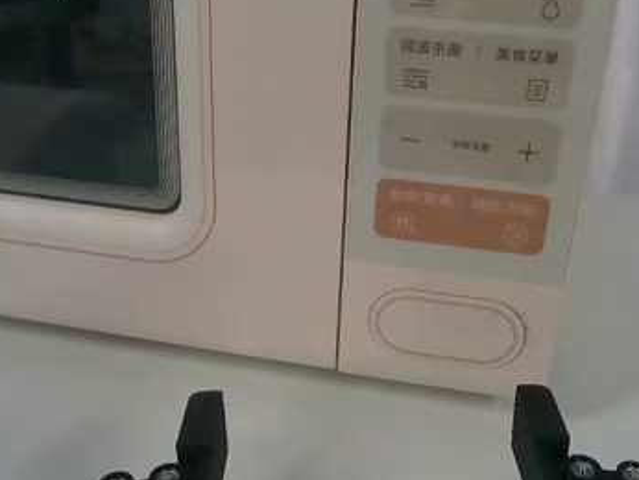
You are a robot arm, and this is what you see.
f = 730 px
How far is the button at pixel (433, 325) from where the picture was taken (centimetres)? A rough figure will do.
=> The camera is 27 cm from the button at pixel (433, 325).
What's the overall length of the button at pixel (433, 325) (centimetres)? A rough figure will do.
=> Around 6 cm long.
